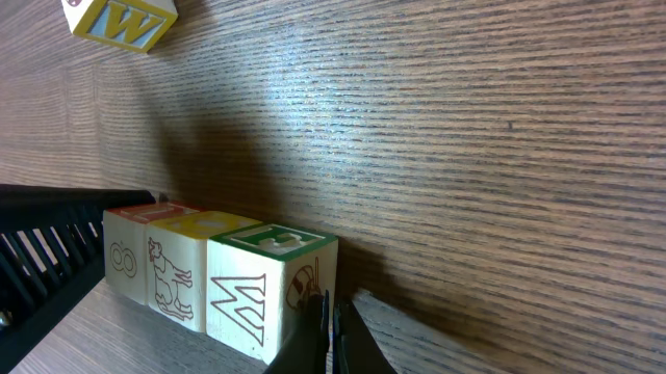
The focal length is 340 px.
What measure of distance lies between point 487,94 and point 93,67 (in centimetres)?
19.7

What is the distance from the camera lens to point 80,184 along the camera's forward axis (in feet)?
0.650

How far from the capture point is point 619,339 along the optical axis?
0.236 feet

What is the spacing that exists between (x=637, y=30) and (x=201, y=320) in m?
0.124

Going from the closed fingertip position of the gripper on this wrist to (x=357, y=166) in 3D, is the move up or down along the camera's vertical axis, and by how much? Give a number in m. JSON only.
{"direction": "up", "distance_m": 0.041}

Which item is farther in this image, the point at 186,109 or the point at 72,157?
the point at 72,157

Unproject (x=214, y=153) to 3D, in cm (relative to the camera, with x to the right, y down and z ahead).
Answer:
(-4.6, -1.3, 13.4)

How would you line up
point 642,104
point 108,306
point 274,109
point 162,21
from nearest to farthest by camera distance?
1. point 642,104
2. point 274,109
3. point 162,21
4. point 108,306

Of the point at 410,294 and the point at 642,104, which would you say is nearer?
the point at 642,104

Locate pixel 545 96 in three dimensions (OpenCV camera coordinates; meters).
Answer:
(0.049, -0.020, 0.075)

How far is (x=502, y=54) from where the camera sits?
3.11 inches

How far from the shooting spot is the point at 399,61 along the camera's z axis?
0.302ft

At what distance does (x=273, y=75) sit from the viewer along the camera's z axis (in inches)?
4.54

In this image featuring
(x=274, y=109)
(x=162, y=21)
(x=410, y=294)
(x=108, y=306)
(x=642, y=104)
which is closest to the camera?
(x=642, y=104)

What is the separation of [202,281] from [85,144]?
0.150 m

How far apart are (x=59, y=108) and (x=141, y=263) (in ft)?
0.517

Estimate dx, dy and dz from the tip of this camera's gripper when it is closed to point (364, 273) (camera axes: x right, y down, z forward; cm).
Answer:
(1.1, -0.8, 0.8)

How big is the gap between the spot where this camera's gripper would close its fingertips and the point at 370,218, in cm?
2.9

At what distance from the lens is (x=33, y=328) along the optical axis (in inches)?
4.68

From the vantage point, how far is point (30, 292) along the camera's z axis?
0.394 ft

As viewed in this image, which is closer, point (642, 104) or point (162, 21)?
point (642, 104)

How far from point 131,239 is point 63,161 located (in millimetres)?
141

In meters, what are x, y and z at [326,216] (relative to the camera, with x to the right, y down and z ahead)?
(-0.001, 0.010, 0.109)

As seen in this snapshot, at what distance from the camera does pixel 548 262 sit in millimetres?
78

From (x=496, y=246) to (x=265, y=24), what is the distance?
0.100 metres

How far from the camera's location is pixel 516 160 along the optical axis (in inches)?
3.14

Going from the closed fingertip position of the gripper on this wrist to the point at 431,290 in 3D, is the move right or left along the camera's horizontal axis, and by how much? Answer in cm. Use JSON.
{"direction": "right", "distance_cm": 2.8}
